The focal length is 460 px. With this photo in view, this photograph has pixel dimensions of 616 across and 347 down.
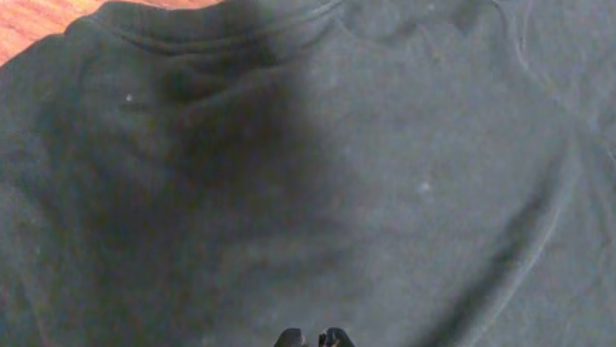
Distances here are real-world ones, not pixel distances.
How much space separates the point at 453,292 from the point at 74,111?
0.633 feet

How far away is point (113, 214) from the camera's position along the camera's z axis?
0.18 metres

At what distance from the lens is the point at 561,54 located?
12.07 inches

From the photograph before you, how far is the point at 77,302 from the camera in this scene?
0.549ft

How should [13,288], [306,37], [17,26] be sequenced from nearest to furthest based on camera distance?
[13,288] → [17,26] → [306,37]

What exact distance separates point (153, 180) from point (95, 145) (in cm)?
2.6

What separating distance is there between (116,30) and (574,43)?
0.29m

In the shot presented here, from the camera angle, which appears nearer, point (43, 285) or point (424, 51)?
point (43, 285)

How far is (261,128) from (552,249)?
7.23 inches

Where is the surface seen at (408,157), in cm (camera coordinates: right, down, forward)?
(5.2, -0.8, 23.9)

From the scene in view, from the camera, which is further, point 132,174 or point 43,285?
point 132,174

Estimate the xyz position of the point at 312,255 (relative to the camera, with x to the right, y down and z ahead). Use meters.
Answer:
(0.002, 0.037, 0.207)

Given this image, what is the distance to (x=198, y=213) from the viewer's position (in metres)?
0.19

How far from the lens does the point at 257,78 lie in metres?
0.22

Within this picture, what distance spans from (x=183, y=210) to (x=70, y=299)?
53mm

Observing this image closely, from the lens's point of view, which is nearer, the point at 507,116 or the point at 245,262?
the point at 245,262

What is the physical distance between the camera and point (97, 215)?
6.99 inches

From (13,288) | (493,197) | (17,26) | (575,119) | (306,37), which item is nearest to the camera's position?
(13,288)

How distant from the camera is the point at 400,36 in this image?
0.26 m

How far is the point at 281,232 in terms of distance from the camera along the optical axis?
0.20 m

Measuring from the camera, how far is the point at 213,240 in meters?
0.19

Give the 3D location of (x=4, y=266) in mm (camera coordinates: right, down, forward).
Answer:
(-107, 33, 162)

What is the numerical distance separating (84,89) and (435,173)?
17.1 centimetres
